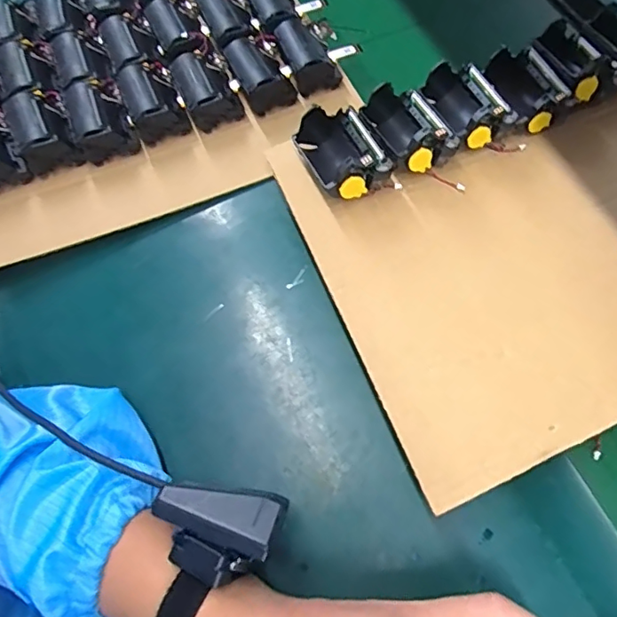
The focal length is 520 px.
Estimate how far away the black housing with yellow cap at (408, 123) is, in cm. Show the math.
Edge pixels: (376, 89), (435, 164)
Physical size ≈ 7.6 cm
Size in pixels = √((435 − 376)² + (164 − 89)²) = 95 px
Distance = focal length × physical size ÷ size in pixels = 520 × 7.6 ÷ 95 = 41.6 cm
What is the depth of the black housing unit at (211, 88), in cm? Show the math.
Edge pixels: (186, 52), (222, 125)
Physical size ≈ 7.7 cm
Size in pixels = √((222 − 186)² + (125 − 52)²) = 81 px
Distance = focal length × physical size ÷ size in pixels = 520 × 7.7 ÷ 81 = 49.4 cm
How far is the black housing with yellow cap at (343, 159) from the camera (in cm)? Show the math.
Edge pixels: (311, 108), (370, 192)
Physical size ≈ 7.9 cm
Size in pixels = √((370 − 311)² + (192 − 108)²) = 103 px
Distance = focal length × physical size ÷ size in pixels = 520 × 7.9 ÷ 103 = 39.9 cm
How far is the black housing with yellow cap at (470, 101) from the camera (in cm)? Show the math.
Edge pixels: (424, 83), (496, 131)
Physical size ≈ 7.1 cm
Size in pixels = √((496 − 424)² + (131 − 83)²) = 87 px
Distance = focal length × physical size ÷ size in pixels = 520 × 7.1 ÷ 87 = 42.4 cm
